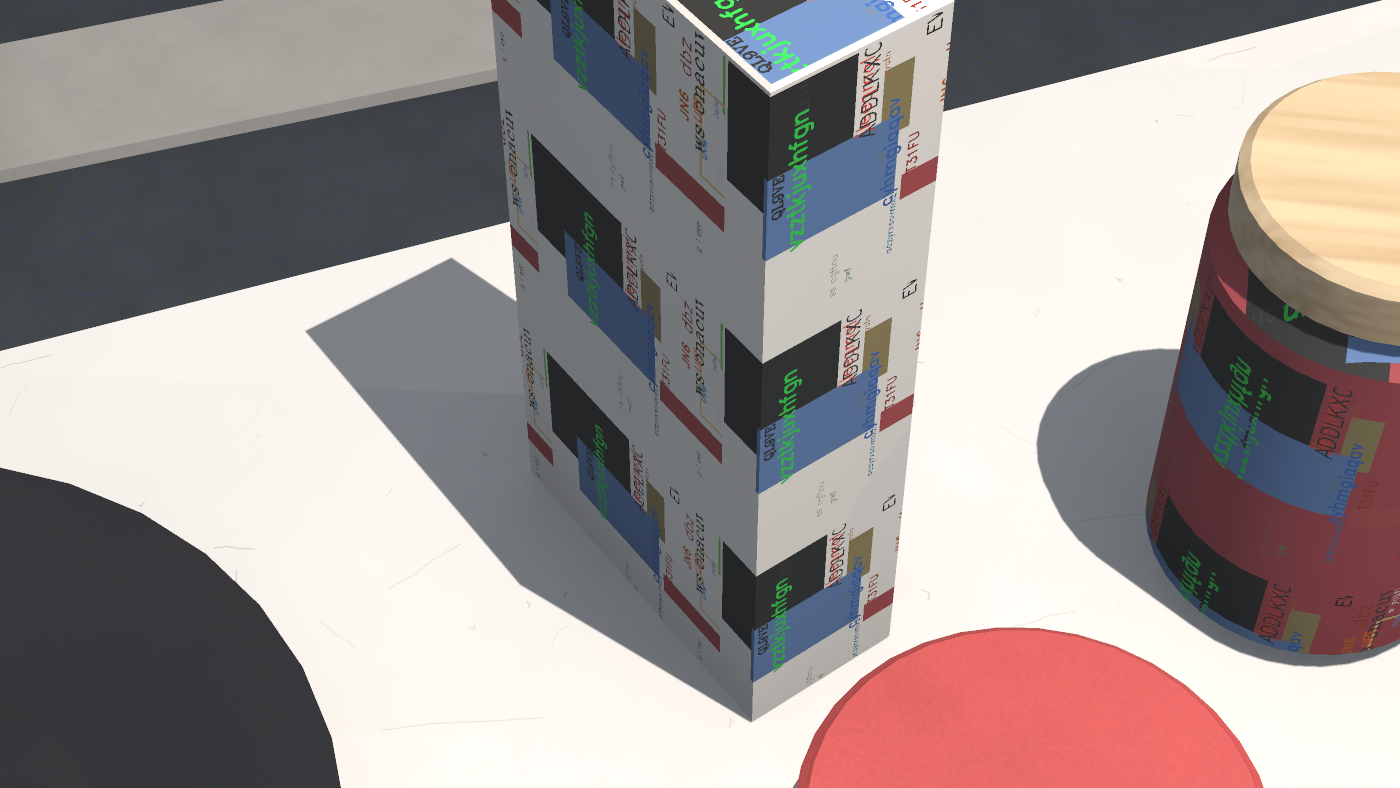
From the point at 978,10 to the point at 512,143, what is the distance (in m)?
1.620

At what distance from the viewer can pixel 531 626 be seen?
513 mm

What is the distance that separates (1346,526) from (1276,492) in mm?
15

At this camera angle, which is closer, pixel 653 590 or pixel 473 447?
pixel 653 590

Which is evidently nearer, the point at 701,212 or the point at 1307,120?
the point at 701,212

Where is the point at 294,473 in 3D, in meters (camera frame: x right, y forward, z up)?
(-0.091, 0.541, -0.018)

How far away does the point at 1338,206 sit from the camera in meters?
0.438

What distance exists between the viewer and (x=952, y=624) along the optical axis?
51.3cm

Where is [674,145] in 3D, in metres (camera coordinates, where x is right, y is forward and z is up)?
(-0.004, 0.402, 0.042)

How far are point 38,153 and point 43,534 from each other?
4.778 ft

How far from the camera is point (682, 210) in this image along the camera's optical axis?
41.1 cm

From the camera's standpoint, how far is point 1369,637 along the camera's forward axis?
49.8 centimetres

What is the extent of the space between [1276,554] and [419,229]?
1.430m

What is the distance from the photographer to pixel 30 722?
49.2cm

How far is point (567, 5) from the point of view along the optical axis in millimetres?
411

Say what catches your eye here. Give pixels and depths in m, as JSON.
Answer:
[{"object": "box", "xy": [727, 303], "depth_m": 0.413}]

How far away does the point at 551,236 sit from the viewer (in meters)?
0.466

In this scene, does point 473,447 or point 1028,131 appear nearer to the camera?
point 473,447
